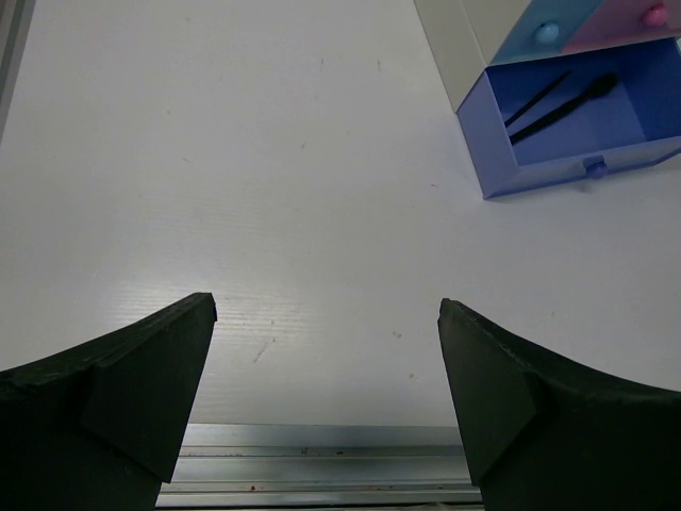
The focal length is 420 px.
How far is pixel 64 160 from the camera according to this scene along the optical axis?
39.8 centimetres

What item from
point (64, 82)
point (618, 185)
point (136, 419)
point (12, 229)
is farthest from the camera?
point (618, 185)

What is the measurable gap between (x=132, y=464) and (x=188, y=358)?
38 mm

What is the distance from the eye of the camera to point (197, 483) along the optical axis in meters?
0.35

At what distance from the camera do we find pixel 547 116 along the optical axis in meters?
0.46

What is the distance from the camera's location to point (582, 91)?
19.02 inches

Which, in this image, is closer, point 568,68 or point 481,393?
point 481,393

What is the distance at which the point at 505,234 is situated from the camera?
433 mm

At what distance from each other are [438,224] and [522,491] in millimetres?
360

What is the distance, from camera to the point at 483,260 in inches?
16.66

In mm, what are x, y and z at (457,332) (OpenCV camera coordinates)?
(35, 22, 126)

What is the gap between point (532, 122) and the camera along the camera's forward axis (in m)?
0.46

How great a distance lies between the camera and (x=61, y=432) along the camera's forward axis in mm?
70

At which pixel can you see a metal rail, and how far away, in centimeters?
[319, 463], 36.7 centimeters

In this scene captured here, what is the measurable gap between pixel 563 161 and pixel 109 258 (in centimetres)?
42.4

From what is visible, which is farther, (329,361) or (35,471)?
(329,361)

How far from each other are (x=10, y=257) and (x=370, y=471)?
0.38 m

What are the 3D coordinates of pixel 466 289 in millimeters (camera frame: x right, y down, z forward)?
(125, 29, 414)
